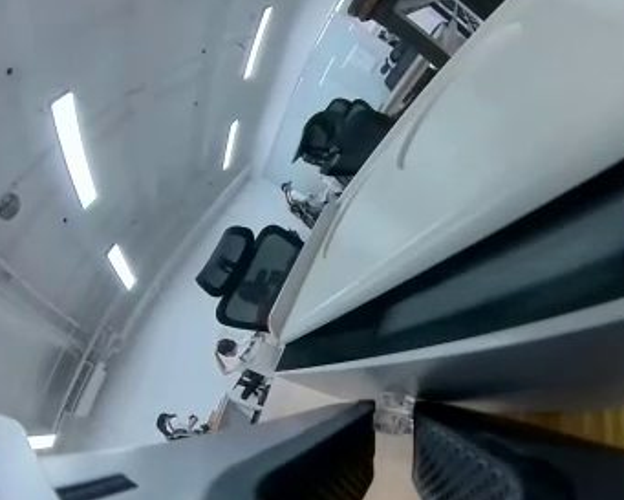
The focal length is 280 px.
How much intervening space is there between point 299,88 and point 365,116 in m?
4.706

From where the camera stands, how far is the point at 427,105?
0.139 meters

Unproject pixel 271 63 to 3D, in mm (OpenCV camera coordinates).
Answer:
(-897, -3419, 4757)

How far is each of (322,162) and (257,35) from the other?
3.670 meters

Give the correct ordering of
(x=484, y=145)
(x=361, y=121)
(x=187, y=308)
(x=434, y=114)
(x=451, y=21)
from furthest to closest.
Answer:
(x=187, y=308) → (x=451, y=21) → (x=361, y=121) → (x=434, y=114) → (x=484, y=145)

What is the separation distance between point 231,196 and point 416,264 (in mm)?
6382

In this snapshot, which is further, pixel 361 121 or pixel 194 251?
pixel 194 251

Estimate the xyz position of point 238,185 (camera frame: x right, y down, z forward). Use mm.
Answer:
(-1647, -1407, 6262)

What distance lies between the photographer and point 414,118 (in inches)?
5.85

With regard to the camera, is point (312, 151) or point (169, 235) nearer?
point (312, 151)

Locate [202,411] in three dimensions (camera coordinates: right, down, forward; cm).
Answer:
(-191.9, 256.8, 422.5)

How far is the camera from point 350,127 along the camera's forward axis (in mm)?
1049

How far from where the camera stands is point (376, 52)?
13.019ft

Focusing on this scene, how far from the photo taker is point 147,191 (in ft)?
15.079

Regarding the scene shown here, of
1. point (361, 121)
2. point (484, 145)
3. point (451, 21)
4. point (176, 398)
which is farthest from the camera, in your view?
point (176, 398)

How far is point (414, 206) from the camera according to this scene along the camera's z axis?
3.37 inches

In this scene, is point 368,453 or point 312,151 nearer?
point 368,453

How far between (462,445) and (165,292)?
18.625 ft

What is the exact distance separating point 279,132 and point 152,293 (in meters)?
3.907

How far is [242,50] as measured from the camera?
4543 millimetres

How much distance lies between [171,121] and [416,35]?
15.692ft

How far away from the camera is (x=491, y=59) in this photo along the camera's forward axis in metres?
0.078

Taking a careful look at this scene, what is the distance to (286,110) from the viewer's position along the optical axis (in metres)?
5.341
